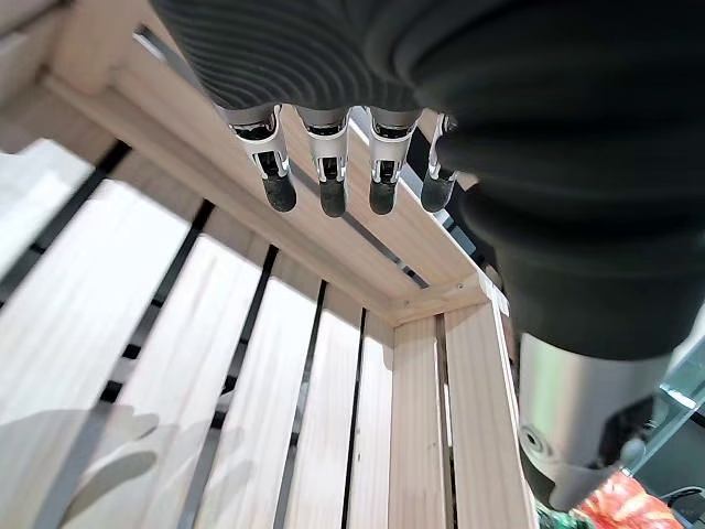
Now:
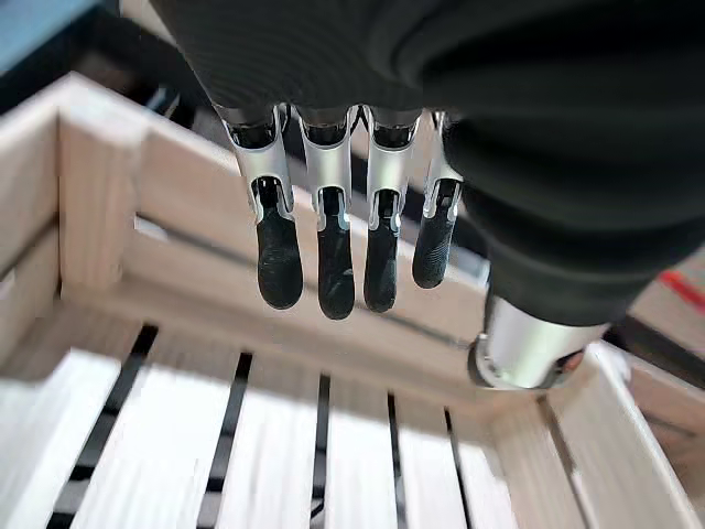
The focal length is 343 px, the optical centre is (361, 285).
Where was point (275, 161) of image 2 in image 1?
moved
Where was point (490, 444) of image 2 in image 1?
[390, 343]
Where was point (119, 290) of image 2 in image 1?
[100, 98]
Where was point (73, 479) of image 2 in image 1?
[39, 245]
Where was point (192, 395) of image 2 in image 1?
[153, 218]
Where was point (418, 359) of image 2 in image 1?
[355, 259]
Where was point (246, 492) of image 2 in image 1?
[188, 307]
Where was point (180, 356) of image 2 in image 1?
[147, 181]
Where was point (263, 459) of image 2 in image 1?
[208, 289]
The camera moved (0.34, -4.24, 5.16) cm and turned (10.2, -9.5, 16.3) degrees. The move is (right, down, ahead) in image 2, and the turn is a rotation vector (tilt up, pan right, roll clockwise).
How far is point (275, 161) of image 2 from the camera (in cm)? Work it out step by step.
Match in image 1: it moved, so can't triangulate
Depth ≈ 11.0 cm
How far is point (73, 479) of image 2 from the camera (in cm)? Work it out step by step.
Match in image 1: (39, 245)
Lens distortion: small
Without the rotation = (39, 245) rotated by (-10.2, 9.5, -16.3) degrees = (137, 381)
Shift in y = 381 − 479 = -98 px
Pixels from centre = 381 − 285 = 96 px
Depth = (focal length × move down − pixels from centre × move ahead) ÷ shift = (343 × (-4.24) − 96 × 5.16) ÷ (-98) = (-1454.32 − 495.36) ÷ (-98) = -1949.68 ÷ (-98) = 19.9 cm
